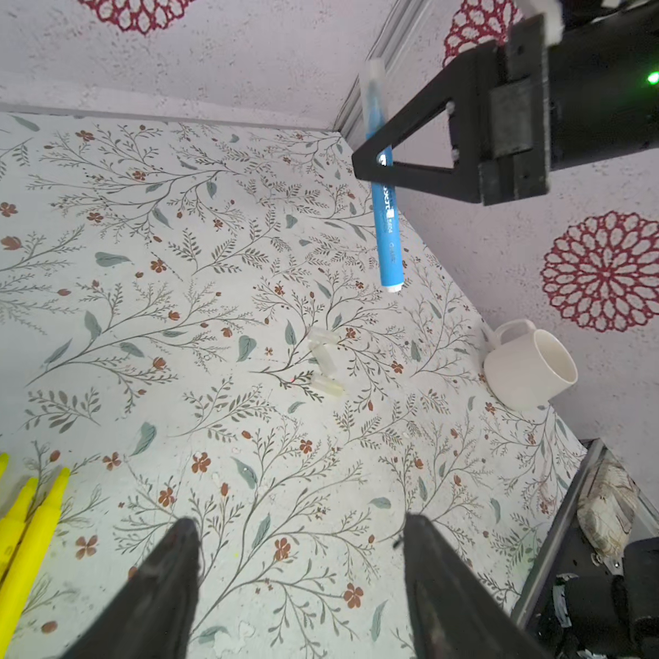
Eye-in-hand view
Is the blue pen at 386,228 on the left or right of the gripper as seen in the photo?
The answer is right.
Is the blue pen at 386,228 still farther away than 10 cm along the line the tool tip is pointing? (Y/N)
Y
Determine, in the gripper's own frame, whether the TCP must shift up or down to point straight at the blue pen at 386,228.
Go up.
